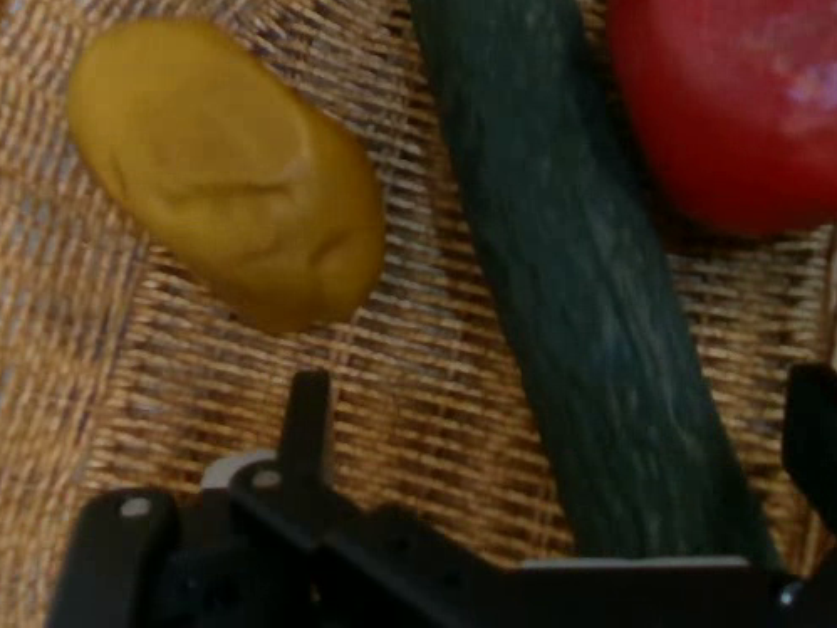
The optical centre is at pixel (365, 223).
quick one: x, y, z of the yellow-brown potato from the camera in m? axes x right, y down, z forward. (-0.030, -0.010, 0.226)
Can you work out the 3D position of the cucumber relative to the camera? Please use x right, y down, z forward and give the numbers in m. (0.043, 0.008, 0.219)
